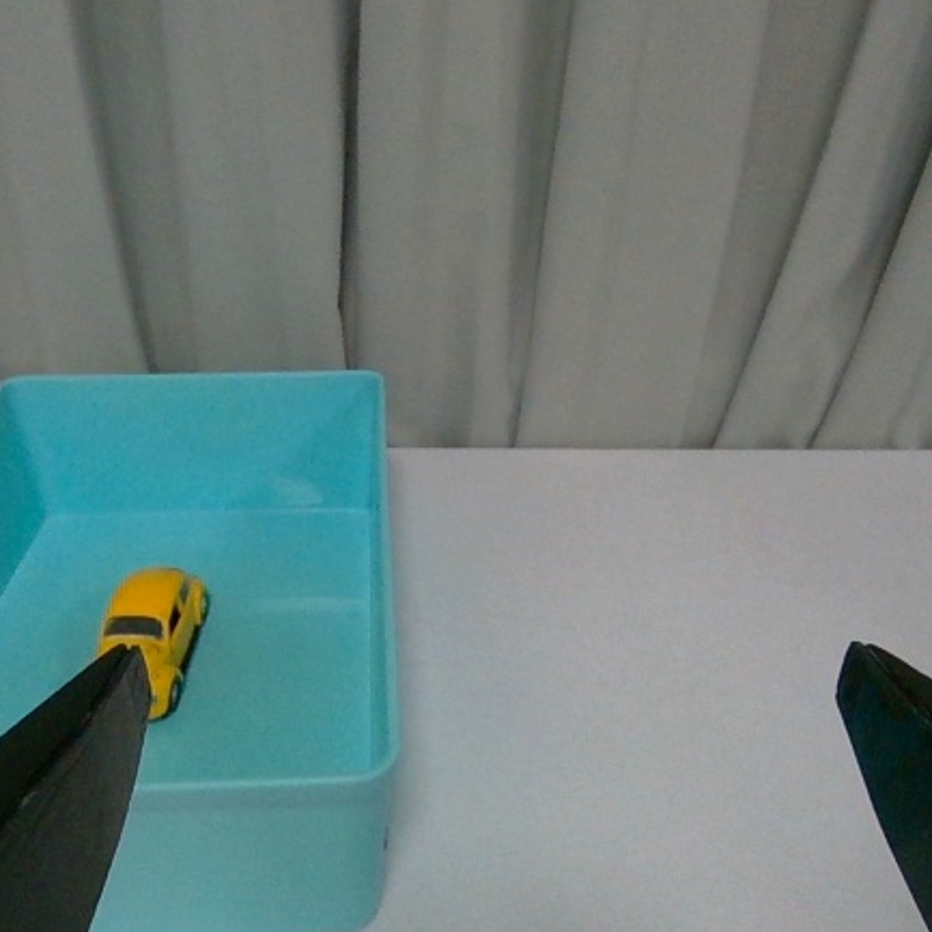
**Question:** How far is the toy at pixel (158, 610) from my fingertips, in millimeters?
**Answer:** 338

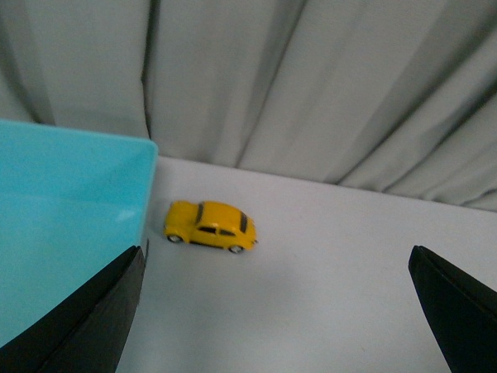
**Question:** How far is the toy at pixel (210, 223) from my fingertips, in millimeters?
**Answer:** 258

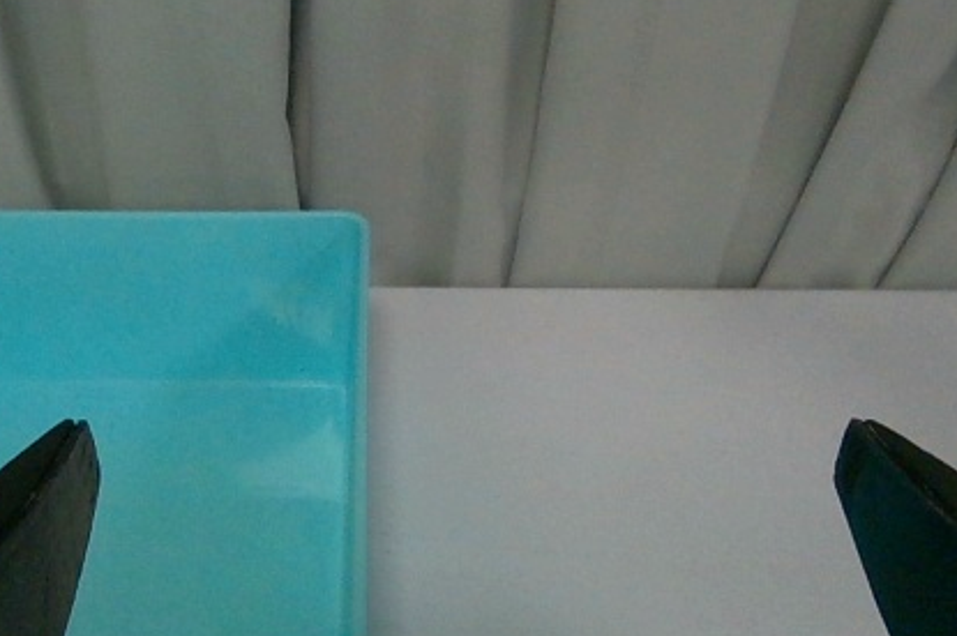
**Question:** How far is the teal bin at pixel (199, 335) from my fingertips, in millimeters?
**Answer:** 384

